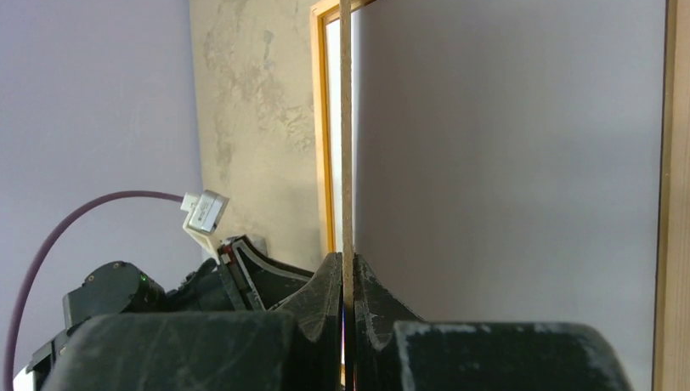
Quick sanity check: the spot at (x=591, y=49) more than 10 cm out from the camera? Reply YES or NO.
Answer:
YES
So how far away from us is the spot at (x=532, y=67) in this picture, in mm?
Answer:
249 mm
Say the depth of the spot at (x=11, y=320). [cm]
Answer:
65.0 cm
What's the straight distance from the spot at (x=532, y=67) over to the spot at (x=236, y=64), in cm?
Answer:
51.3 cm
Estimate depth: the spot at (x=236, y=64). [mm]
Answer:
631 mm
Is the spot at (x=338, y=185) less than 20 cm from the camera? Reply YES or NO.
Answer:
NO
